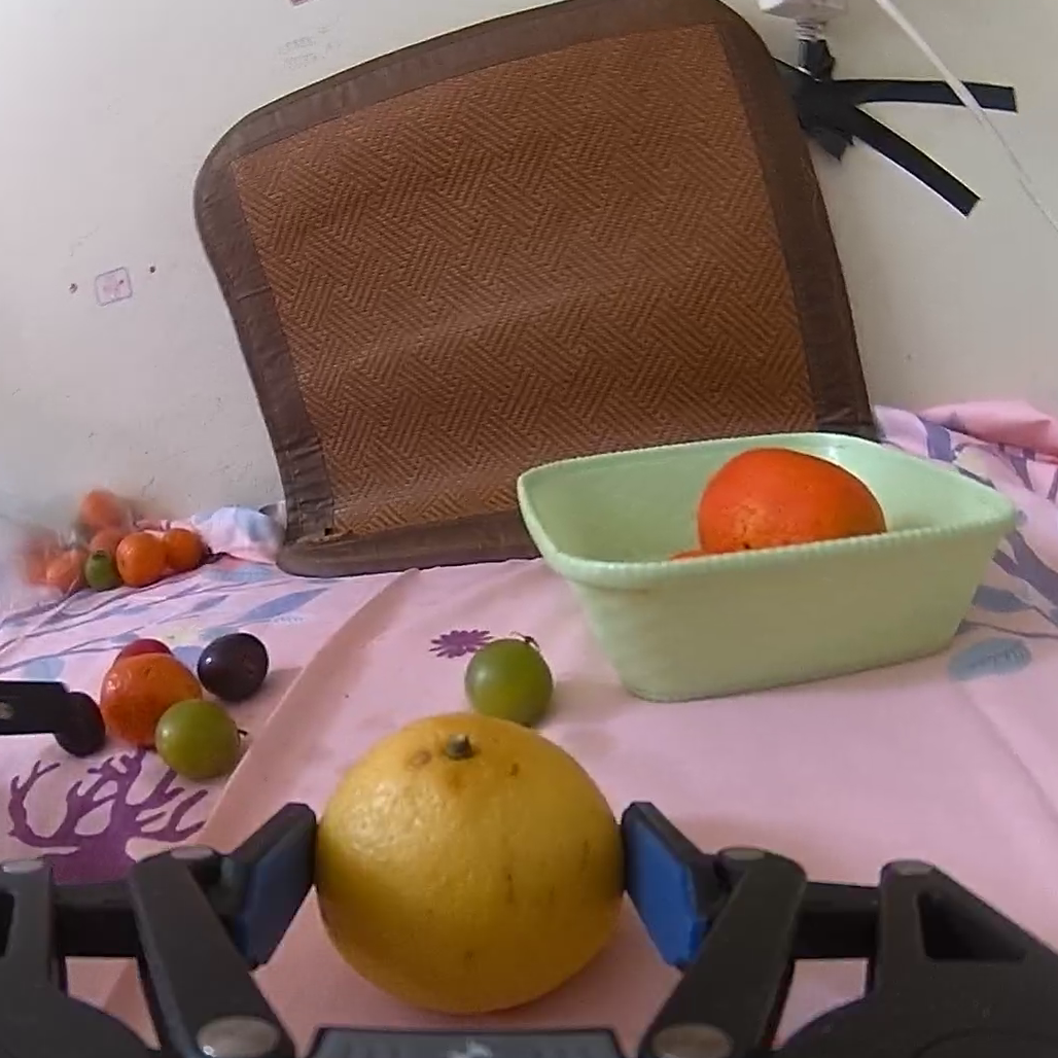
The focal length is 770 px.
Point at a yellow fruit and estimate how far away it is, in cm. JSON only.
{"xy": [467, 847], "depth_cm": 11.4}
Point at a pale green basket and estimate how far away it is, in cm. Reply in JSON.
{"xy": [690, 629], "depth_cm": 22.1}
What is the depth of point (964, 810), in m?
0.164
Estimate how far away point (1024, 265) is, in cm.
35.4
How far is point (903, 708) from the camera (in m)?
0.209
